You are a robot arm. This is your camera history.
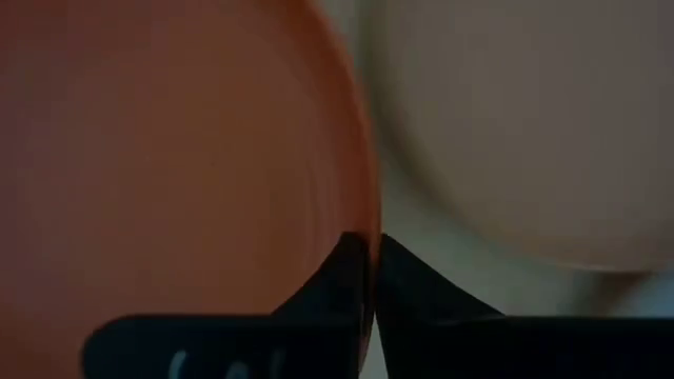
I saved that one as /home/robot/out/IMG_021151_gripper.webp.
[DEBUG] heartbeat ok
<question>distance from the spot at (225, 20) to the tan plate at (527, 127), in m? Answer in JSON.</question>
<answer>{"value_m": 0.124}</answer>
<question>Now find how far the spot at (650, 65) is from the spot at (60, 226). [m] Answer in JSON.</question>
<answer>{"value_m": 0.251}</answer>
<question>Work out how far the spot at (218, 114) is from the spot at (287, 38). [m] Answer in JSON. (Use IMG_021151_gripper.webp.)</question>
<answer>{"value_m": 0.038}</answer>
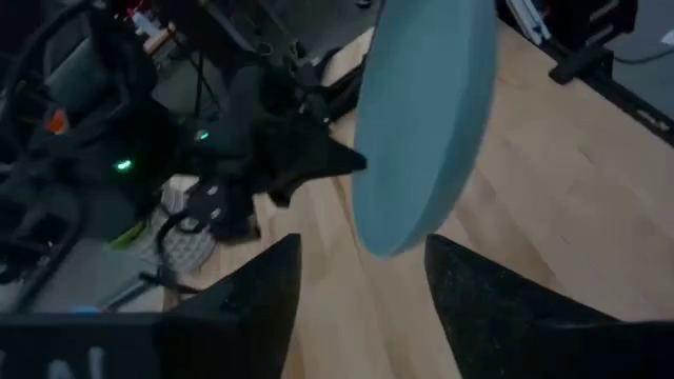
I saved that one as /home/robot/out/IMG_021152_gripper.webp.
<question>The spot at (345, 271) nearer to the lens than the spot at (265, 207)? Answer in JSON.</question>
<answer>{"value": true}</answer>
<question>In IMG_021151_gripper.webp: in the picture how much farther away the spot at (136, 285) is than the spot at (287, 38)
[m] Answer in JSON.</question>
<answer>{"value_m": 0.020}</answer>
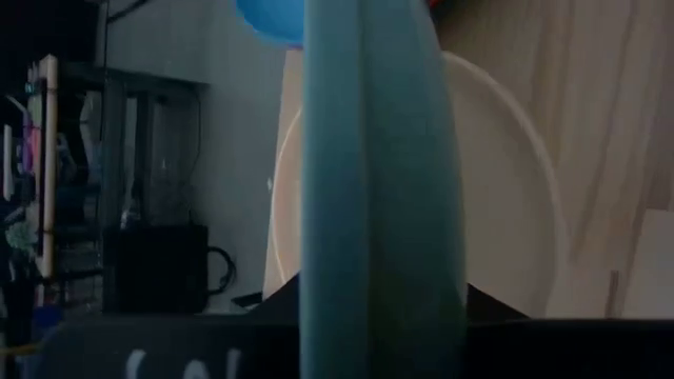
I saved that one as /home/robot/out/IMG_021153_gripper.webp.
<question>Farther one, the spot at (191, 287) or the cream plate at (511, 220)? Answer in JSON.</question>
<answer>{"value": "spot at (191, 287)"}</answer>
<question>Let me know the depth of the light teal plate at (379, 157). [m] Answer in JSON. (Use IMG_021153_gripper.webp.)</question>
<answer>{"value_m": 0.061}</answer>
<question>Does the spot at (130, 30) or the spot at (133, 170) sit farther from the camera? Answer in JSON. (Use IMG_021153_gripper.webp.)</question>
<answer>{"value": "spot at (130, 30)"}</answer>
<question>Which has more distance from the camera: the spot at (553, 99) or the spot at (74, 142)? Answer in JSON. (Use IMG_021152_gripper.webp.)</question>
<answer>{"value": "spot at (553, 99)"}</answer>
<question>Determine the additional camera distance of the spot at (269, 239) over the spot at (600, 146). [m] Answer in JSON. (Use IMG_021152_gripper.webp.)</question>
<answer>{"value_m": 0.219}</answer>
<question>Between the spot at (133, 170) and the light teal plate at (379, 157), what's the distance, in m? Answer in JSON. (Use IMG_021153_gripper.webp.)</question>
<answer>{"value_m": 2.889}</answer>
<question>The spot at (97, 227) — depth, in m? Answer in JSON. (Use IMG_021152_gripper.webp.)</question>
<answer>{"value_m": 0.250}</answer>
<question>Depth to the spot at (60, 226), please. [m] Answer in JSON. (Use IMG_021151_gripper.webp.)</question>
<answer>{"value_m": 0.137}</answer>
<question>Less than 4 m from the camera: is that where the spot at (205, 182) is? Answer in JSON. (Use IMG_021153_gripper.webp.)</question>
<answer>{"value": true}</answer>
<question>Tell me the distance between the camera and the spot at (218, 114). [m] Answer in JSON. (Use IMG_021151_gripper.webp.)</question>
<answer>{"value_m": 0.128}</answer>
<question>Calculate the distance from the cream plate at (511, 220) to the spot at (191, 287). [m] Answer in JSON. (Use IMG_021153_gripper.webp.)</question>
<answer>{"value_m": 2.340}</answer>
